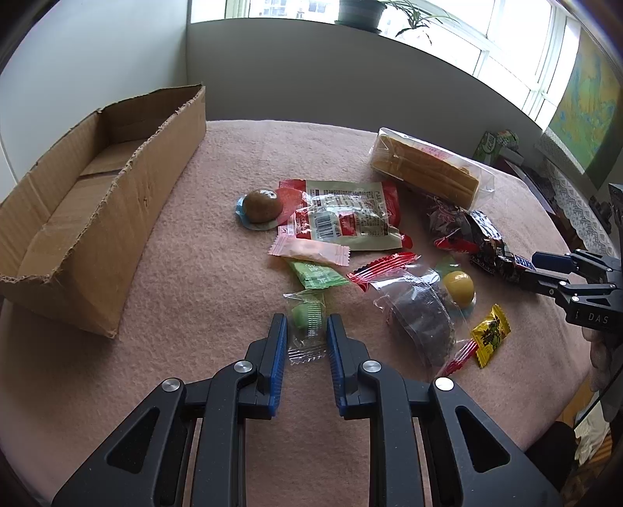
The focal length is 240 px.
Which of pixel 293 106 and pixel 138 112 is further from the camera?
pixel 293 106

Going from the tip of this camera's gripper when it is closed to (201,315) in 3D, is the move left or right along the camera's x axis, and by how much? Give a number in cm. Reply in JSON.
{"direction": "left", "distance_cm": 5.7}

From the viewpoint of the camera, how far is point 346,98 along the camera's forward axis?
628mm

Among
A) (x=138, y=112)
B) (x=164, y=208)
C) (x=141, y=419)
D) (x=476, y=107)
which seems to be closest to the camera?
(x=141, y=419)

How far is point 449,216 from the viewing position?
168 mm

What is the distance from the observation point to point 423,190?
18.5cm

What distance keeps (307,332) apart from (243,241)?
75 millimetres

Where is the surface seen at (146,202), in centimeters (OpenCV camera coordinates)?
(-10.4, -3.7, 12.7)

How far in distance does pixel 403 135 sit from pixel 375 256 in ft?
0.365

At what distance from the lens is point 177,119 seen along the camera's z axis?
0.462 feet

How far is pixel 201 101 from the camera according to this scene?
0.608 ft

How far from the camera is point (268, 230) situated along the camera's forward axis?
167 mm

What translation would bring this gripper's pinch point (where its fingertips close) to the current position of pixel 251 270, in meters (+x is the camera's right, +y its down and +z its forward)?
(-0.033, -0.028, 0.012)

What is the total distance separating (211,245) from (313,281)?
0.236 ft

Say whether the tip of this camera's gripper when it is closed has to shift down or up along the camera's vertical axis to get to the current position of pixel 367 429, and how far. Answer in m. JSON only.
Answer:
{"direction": "down", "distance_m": 0.050}

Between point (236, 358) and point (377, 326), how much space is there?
8.0cm

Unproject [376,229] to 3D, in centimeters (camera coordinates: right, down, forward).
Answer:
(5.1, -2.2, 17.0)

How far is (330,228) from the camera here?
167 millimetres

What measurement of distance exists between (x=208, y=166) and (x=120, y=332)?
0.167 metres

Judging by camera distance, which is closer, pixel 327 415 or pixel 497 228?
pixel 327 415

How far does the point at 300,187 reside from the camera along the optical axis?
0.643 ft

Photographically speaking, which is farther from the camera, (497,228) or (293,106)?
(293,106)

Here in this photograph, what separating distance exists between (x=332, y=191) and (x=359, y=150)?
0.108 meters

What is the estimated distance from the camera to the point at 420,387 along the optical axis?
2.70 inches

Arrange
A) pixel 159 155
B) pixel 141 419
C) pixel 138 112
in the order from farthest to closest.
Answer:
pixel 138 112, pixel 159 155, pixel 141 419

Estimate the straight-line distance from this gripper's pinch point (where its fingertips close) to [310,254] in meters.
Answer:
0.041

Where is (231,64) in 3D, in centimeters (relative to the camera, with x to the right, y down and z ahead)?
(-22.1, -56.9, 50.5)
